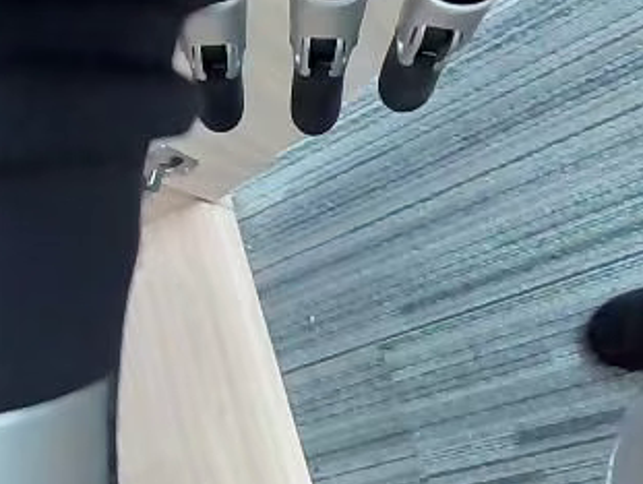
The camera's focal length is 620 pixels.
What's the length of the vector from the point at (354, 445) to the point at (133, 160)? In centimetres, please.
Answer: 61.2 cm
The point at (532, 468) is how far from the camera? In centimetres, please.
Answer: 57.3 cm
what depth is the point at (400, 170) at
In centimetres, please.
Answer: 65.1 cm
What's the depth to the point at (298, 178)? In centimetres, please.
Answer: 69.1 cm
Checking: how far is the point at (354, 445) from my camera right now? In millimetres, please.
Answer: 632 mm
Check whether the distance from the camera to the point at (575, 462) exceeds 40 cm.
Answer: yes
